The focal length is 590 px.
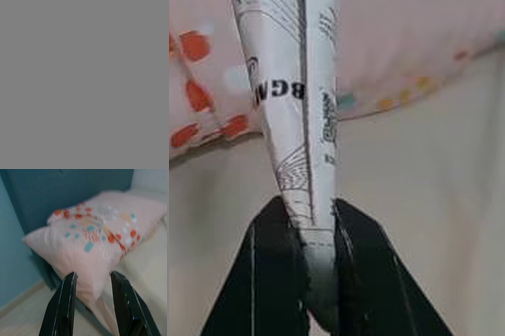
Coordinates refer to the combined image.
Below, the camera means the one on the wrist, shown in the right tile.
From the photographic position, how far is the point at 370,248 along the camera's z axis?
8.6 centimetres

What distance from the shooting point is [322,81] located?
9.9 centimetres

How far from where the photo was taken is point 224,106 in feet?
1.591

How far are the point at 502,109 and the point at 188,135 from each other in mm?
351

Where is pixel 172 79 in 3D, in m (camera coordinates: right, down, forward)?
(-0.131, -0.071, 0.455)

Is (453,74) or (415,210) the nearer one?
(415,210)

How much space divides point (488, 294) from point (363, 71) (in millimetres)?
226

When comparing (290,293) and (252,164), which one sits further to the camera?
(252,164)

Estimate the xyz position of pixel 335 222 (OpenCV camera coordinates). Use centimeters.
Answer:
(-0.1, 0.8, 9.2)

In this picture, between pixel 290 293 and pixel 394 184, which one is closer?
pixel 290 293

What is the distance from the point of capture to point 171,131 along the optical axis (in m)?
0.462

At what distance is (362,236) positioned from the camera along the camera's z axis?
0.289 feet

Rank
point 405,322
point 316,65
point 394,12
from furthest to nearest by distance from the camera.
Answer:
point 394,12 > point 316,65 > point 405,322

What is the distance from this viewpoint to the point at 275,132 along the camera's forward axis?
0.308ft

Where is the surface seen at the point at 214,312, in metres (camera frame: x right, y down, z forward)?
(-0.016, 0.019, 0.076)

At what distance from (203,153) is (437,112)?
25.4 cm

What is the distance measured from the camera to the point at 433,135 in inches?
23.91

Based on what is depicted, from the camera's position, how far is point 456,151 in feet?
1.956

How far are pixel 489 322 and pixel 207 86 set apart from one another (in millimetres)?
285

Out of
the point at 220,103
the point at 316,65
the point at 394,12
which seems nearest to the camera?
the point at 316,65

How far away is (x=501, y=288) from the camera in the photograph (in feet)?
1.610
